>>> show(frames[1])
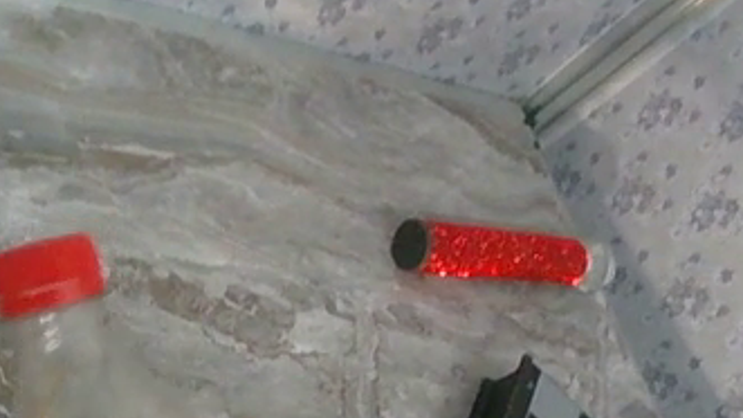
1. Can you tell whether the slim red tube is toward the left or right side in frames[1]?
Right
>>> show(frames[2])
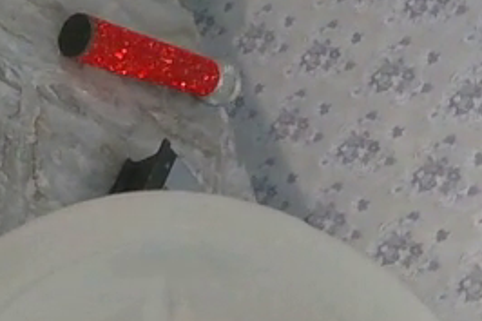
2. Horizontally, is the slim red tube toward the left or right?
Left
